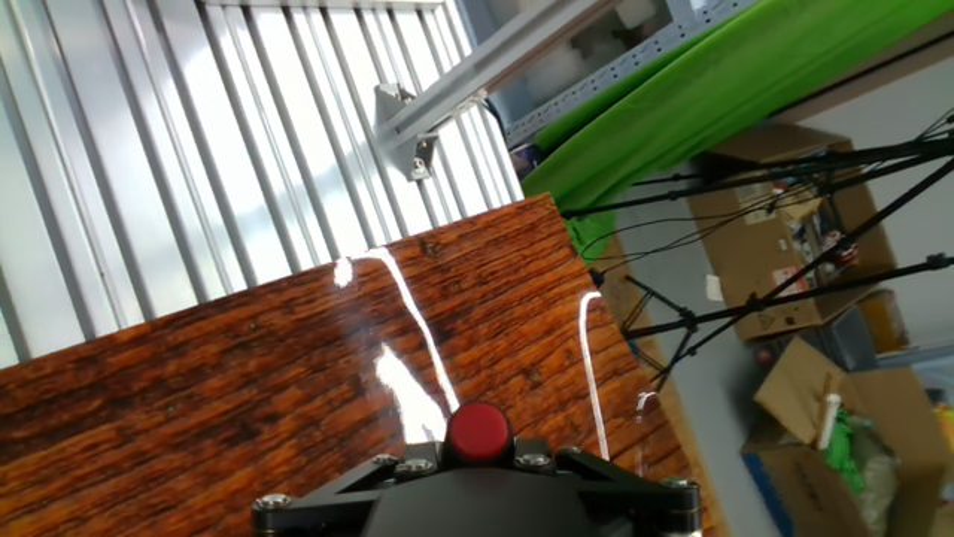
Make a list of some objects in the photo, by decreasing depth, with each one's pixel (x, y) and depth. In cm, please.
1. cardboard box: [755, 252]; 256.7 cm
2. cardboard box: [804, 495]; 237.3 cm
3. green cloth: [838, 455]; 228.9 cm
4. black tripod stand: [825, 173]; 202.1 cm
5. green cloth: [774, 54]; 132.1 cm

